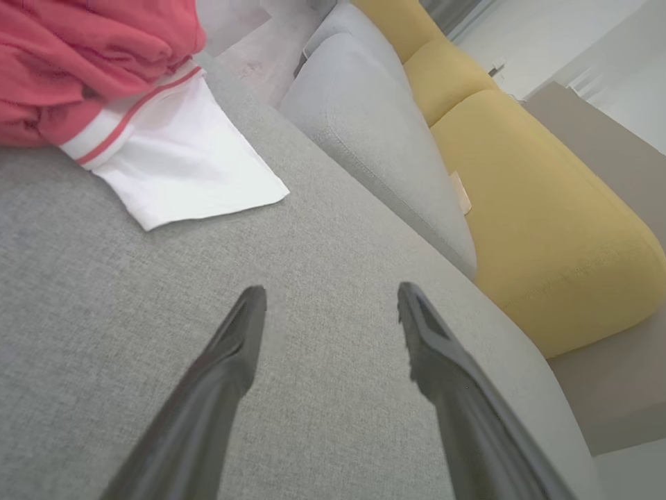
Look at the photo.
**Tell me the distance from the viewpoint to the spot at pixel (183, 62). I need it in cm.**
26.8 cm.

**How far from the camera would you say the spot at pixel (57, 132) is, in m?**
0.157 m.

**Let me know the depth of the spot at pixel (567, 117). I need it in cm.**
146.9 cm.

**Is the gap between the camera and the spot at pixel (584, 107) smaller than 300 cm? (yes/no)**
Yes.

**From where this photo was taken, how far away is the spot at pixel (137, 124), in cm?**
20.2 cm.

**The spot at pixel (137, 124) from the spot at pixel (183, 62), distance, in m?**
0.099 m.

